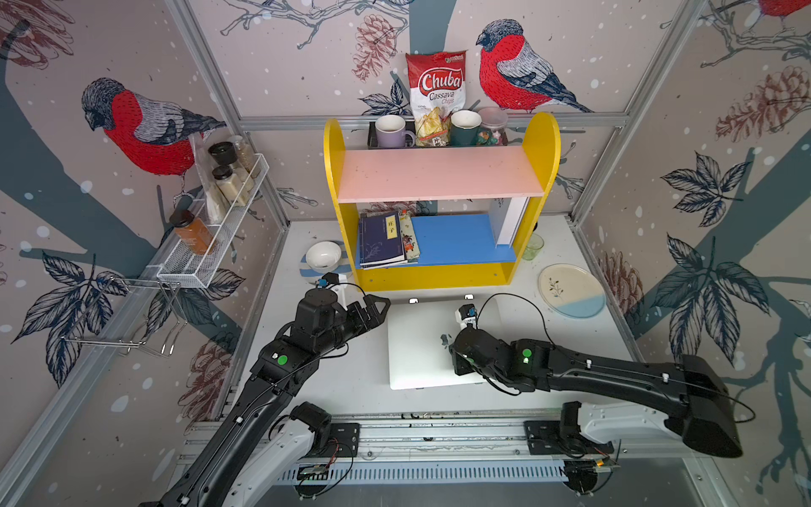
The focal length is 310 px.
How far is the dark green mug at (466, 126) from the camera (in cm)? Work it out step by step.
Edges: (466, 108), (466, 145)
Physical size ≈ 10.5 cm
Apparent size = 145 - 108 = 37 px
Depth = focal length * physical size / apparent size = 310 * 10.5 / 37 = 88.0 cm
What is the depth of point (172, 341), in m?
0.630
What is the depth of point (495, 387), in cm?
64.6
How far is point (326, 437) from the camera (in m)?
0.677
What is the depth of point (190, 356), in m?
0.781
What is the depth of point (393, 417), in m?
0.800
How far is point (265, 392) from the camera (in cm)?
46.1
